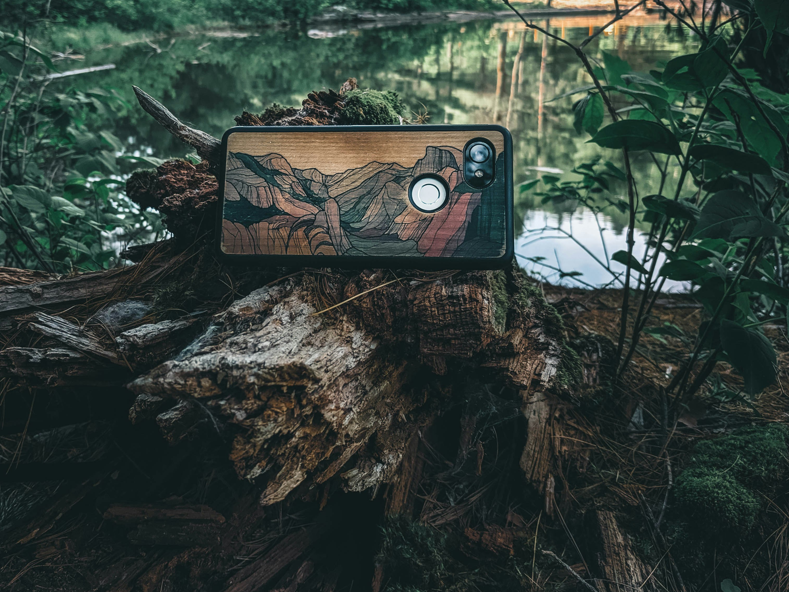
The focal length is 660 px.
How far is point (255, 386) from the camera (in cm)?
31.4
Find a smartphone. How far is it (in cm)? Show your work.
Pixel: (367, 197)
Edge pixels: (221, 197), (511, 197)
Apparent span = 511 - 221 = 290 px
Real span: about 15.9 cm
Depth = focal length * real span / apparent span = 660 * 15.9 / 290 = 36.2 cm
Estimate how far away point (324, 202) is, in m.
0.36
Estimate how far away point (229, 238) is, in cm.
36.3
